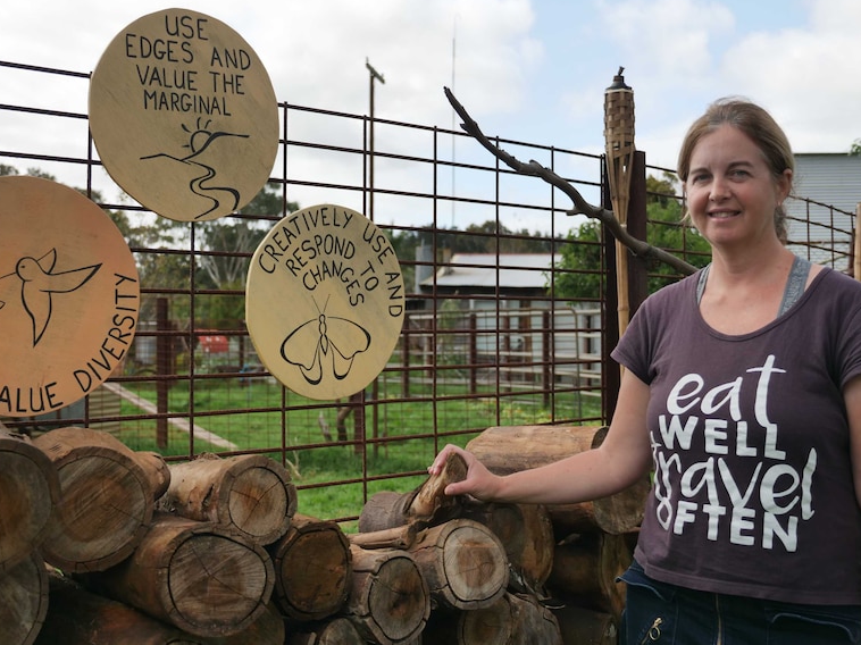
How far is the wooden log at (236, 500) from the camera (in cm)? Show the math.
Edges: (169, 467), (296, 512)
Real size ≈ 36.5 cm
Apparent size = sqrt((296 - 169)^2 + (512 - 467)^2) = 135 px
Focal length ≈ 840 px
Depth = focal length * real size / apparent size = 840 * 36.5 / 135 = 227.1 cm
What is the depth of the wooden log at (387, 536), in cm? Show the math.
Edges: (350, 543), (418, 531)
Real size ≈ 22.1 cm
Apparent size = sqrt((418 - 350)^2 + (543 - 531)^2) = 69 px
Depth = focal length * real size / apparent size = 840 * 22.1 / 69 = 269.0 cm
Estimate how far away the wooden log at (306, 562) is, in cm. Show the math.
Edges: (311, 517), (311, 621)
Real size ≈ 28.7 cm
Apparent size = 621 - 517 = 104 px
Depth = focal length * real size / apparent size = 840 * 28.7 / 104 = 231.8 cm
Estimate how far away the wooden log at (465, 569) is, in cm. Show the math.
Edges: (408, 551), (506, 552)
Real size ≈ 29.7 cm
Apparent size = sqrt((506 - 408)^2 + (552 - 551)^2) = 98 px
Depth = focal length * real size / apparent size = 840 * 29.7 / 98 = 254.6 cm
